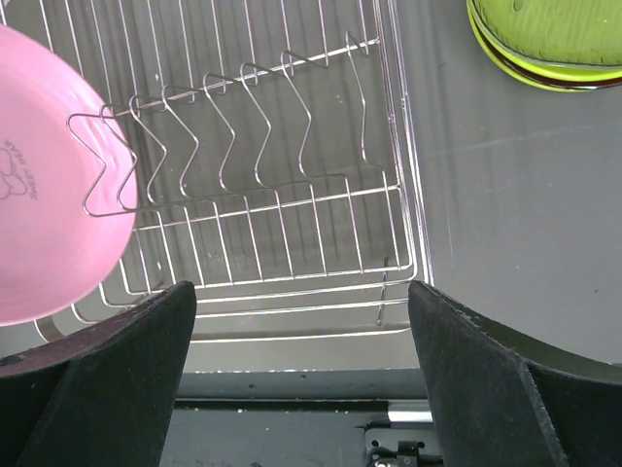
| measured depth of the surface at (x=39, y=91) | 29.4 centimetres |
| measured depth of the lime green plates near (x=546, y=42) | 23.5 centimetres |
| measured depth of the surface at (x=404, y=123) | 30.6 centimetres |
| measured depth of the surface at (x=546, y=362) | 7.3 centimetres |
